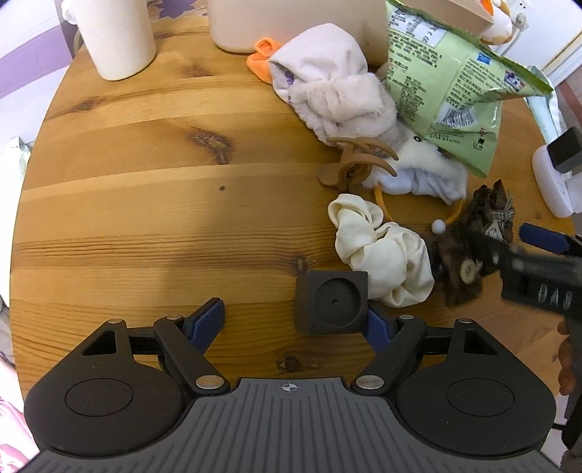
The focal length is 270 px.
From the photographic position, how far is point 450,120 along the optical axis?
0.394 ft

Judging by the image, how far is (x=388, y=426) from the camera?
4.6 cm

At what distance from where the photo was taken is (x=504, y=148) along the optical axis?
8.13 inches

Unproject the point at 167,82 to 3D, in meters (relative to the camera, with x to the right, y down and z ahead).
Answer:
(-0.111, -0.146, 0.188)

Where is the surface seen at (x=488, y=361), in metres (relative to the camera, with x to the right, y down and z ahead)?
(0.059, 0.034, 0.061)

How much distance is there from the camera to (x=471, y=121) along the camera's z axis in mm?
113

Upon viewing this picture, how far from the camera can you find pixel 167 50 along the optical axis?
0.644 feet

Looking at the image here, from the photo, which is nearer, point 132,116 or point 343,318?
point 343,318

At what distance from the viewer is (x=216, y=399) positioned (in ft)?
0.182

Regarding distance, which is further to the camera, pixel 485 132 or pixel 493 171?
pixel 493 171

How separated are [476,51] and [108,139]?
259 millimetres

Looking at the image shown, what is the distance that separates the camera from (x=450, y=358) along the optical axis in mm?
67

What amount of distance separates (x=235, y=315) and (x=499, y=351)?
13.2cm

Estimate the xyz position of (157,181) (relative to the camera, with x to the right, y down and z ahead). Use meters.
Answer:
(-0.093, -0.045, 0.166)

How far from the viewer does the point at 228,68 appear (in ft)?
0.644

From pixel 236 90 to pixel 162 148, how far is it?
0.251 ft

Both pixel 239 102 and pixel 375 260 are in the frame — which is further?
pixel 239 102

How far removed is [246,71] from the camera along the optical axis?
0.197 m

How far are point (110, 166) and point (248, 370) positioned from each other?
0.576 feet

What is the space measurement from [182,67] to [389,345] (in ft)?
0.861

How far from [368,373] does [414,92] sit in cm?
14.2
